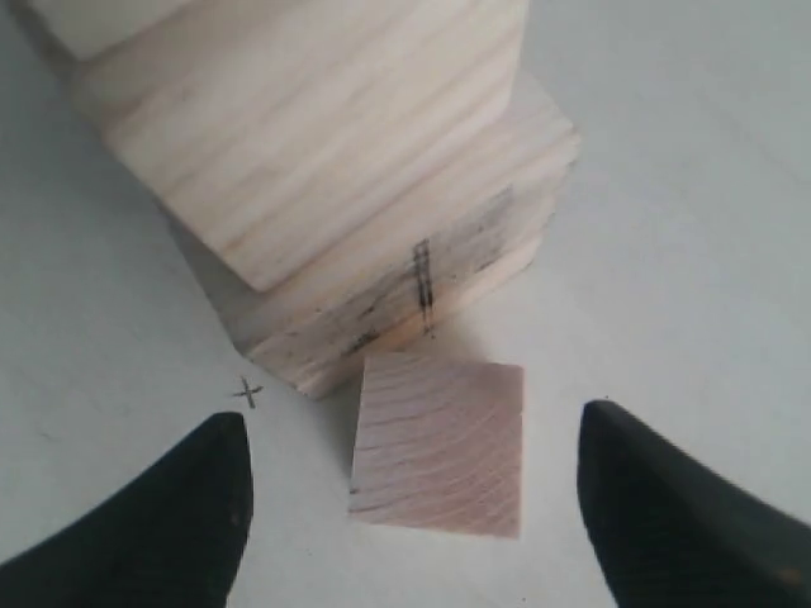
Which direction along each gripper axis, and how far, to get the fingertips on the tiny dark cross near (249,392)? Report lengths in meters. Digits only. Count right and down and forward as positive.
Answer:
(-0.048, 0.025, 0.065)
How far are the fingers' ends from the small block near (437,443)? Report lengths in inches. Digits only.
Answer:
1.0
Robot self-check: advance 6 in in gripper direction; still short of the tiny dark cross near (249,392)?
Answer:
No
